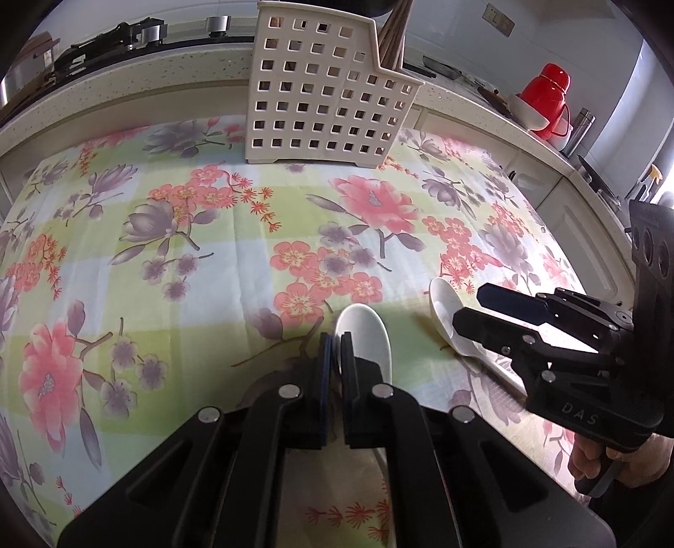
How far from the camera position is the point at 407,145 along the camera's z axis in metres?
0.32

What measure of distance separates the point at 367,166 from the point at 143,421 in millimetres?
280

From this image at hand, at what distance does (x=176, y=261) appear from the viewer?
144 mm

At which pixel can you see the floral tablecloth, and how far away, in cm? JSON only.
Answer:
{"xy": [168, 252], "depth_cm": 14.5}

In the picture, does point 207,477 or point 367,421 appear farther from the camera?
point 367,421

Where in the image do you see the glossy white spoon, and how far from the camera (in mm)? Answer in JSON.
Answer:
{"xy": [366, 337], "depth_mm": 142}

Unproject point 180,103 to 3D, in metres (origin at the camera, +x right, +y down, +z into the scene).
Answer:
(-0.186, -0.208, 0.217)

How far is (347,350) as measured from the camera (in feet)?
0.34

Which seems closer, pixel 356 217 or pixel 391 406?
pixel 391 406

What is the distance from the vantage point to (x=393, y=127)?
0.21 m

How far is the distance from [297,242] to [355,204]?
0.07m

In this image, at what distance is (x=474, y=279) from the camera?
0.666 ft

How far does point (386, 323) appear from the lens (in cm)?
15.8

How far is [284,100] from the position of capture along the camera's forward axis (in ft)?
0.55

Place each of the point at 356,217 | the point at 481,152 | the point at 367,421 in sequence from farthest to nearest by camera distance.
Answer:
the point at 481,152
the point at 356,217
the point at 367,421

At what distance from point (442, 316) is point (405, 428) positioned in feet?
0.36

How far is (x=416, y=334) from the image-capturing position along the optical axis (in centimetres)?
15.9

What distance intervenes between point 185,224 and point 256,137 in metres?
0.09

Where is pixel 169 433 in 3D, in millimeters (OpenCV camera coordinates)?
(-82, 77, 91)
